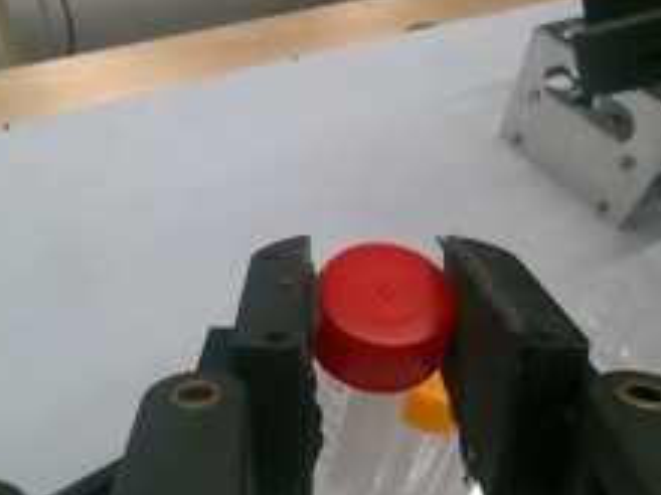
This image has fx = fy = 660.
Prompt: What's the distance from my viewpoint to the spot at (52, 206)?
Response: 341 mm

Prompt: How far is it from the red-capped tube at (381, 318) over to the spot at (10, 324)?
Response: 239 mm

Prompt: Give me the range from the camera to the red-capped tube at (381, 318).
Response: 98 mm

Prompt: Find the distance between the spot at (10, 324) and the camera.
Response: 283 mm

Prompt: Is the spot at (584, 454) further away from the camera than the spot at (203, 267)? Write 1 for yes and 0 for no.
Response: 0

